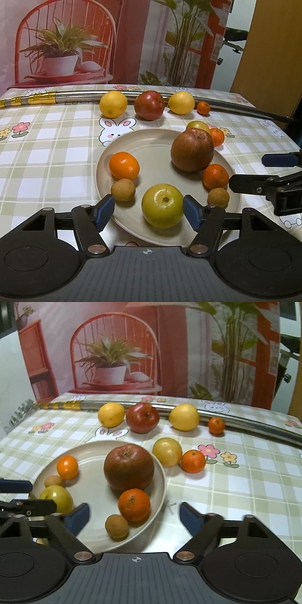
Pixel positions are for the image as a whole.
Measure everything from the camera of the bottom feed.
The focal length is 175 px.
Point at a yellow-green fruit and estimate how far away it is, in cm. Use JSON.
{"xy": [167, 452], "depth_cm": 25.6}
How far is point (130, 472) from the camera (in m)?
0.205
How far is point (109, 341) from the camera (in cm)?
59.1
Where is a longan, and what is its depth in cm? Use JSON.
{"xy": [116, 526], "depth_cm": 17.2}
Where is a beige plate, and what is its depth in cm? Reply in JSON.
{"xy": [93, 487], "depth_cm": 24.9}
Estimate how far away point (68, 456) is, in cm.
26.3
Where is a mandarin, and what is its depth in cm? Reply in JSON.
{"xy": [193, 461], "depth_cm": 24.8}
